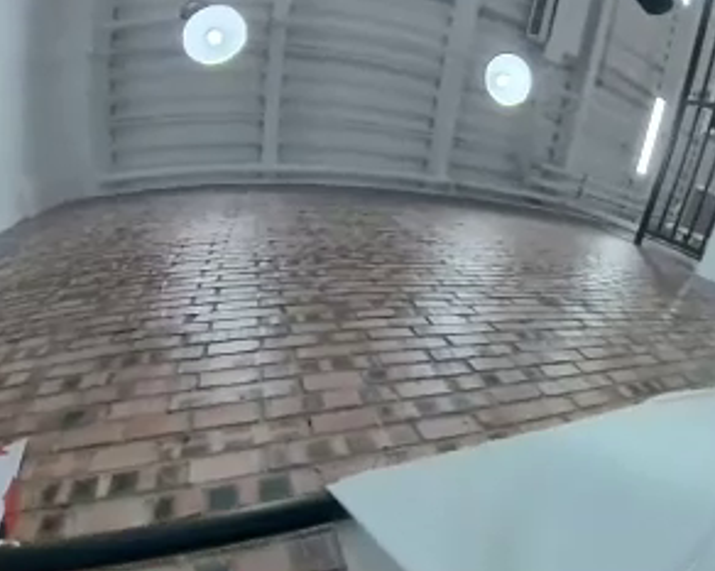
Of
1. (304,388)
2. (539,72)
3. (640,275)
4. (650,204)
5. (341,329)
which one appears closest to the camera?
(304,388)

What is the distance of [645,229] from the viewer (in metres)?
3.238

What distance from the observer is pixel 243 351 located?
81.4cm

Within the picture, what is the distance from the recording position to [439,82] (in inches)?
167.48

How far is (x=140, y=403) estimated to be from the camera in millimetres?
643

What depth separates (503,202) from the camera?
4.324 m

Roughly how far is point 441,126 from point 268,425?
4.489 m

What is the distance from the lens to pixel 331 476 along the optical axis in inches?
19.08

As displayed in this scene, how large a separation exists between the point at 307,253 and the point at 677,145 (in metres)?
3.916

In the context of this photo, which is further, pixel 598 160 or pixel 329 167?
pixel 598 160

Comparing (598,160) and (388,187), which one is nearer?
(388,187)

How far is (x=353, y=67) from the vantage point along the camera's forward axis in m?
4.024

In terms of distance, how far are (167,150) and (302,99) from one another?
4.606 feet

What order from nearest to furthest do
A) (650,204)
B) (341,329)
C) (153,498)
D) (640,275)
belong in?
(153,498)
(341,329)
(640,275)
(650,204)

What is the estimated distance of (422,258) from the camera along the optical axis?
1575 millimetres

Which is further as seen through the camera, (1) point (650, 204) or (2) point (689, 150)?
(1) point (650, 204)

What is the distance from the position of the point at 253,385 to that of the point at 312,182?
140.16 inches

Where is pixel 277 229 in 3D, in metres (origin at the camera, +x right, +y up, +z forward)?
(-0.386, 0.277, 1.920)

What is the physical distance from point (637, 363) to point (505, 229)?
6.119 feet

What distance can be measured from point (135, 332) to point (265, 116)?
138.11 inches

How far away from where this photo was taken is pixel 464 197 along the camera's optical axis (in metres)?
4.241

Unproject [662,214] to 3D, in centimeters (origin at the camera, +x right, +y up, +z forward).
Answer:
(299.7, 95.8, 307.2)

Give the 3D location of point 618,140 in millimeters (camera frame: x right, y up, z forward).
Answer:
(3574, 2397, 4655)
